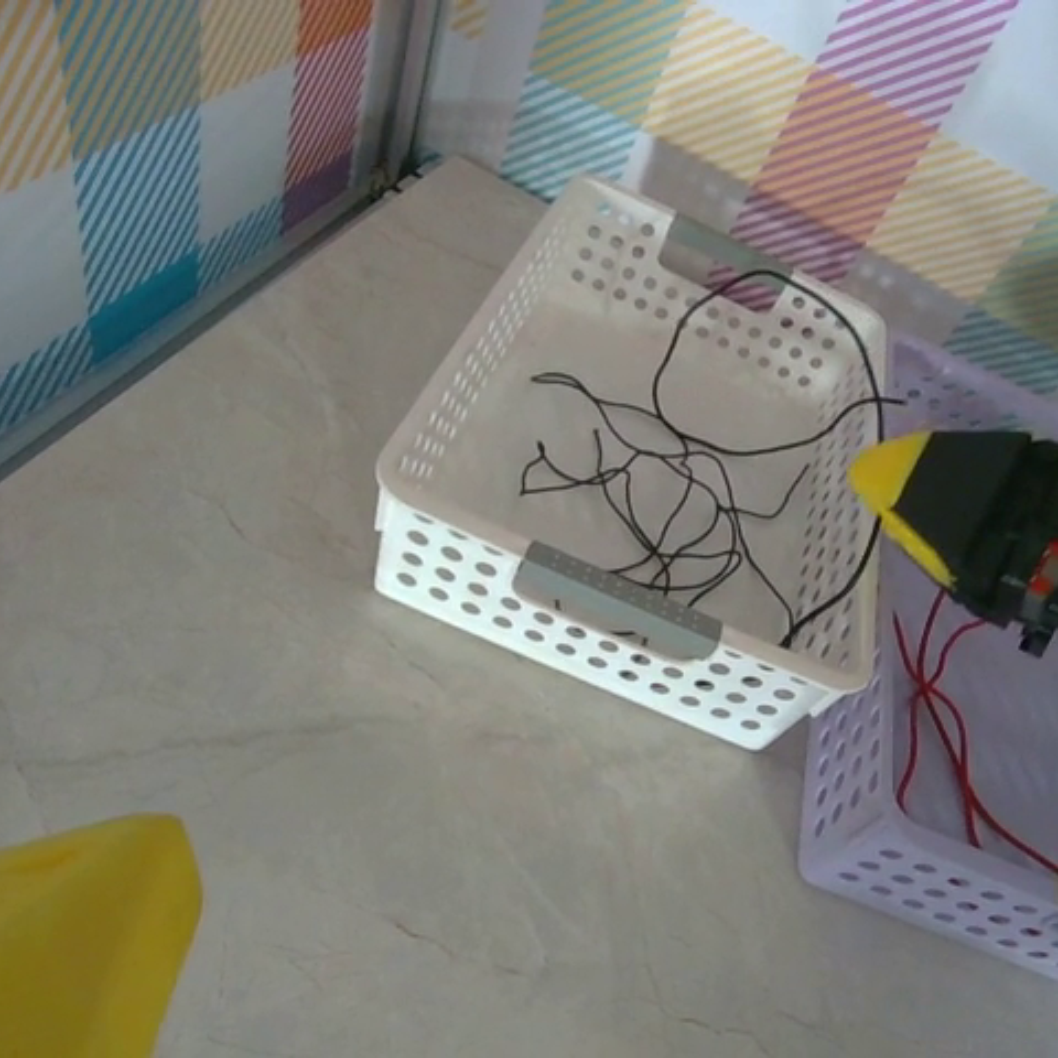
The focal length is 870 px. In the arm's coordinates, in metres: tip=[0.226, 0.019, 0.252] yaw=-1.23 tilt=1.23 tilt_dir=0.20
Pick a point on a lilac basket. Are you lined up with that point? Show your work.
Lilac basket: pixel (878, 816)
Going straight down, the gripper lands: below the image
Error right in the image ≈ 0.159 m
Error up in the image ≈ 0.096 m
Image right, in the arm's axes = (cos(yaw), sin(yaw)) = (cos(-1.23), sin(-1.23)) = (0.334, -0.942)
Image up, in the arm's axes = (-sin(yaw), cos(yaw)) = (0.942, 0.334)
Move = error right × image right + error up × image up = 0.159 × (0.334, -0.942) + 0.096 × (0.942, 0.334) = (0.144, -0.118) m
Goal = tip + move = (0.226, 0.019) + (0.144, -0.118) = (0.370, -0.099) m
Distance to move = √(0.144² + (-0.118)²) = 0.186 m
Lined up (within 0.02 m)? 0.186 ≥ 0.02, so no
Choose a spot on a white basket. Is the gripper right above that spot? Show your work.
White basket: pixel (591, 596)
Going straight down, the gripper lands: below the image
Error right in the image ≈ 0.047 m
Error up in the image ≈ 0.163 m
Image right, in the arm's axes = (cos(yaw), sin(yaw)) = (cos(-1.23), sin(-1.23)) = (0.334, -0.942)
Image up, in the arm's axes = (-sin(yaw), cos(yaw)) = (0.942, 0.334)
Move = error right × image right + error up × image up = 0.047 × (0.334, -0.942) + 0.163 × (0.942, 0.334) = (0.169, 0.010) m
Goal = tip + move = (0.226, 0.019) + (0.169, 0.010) = (0.395, 0.029) m
Distance to move = √(0.169² + 0.010²) = 0.169 m
Lined up (within 0.02 m)? 0.169 ≥ 0.02, so no
